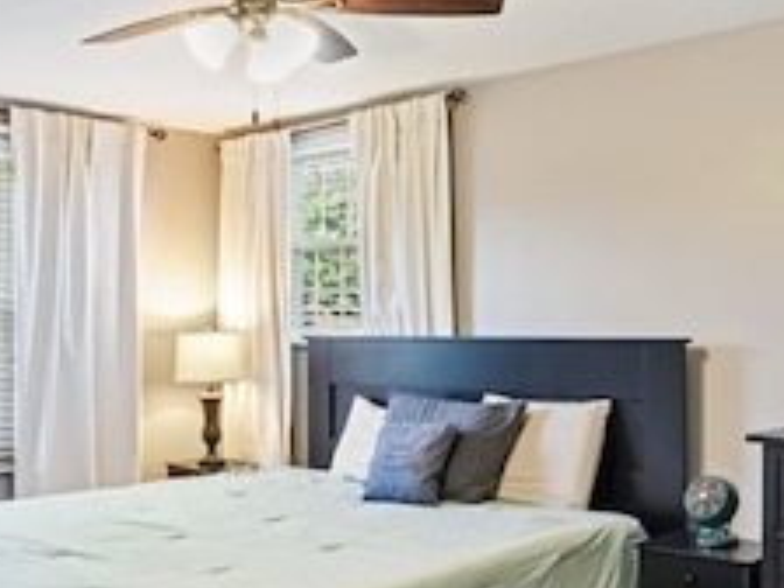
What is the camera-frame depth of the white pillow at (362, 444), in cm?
475.0
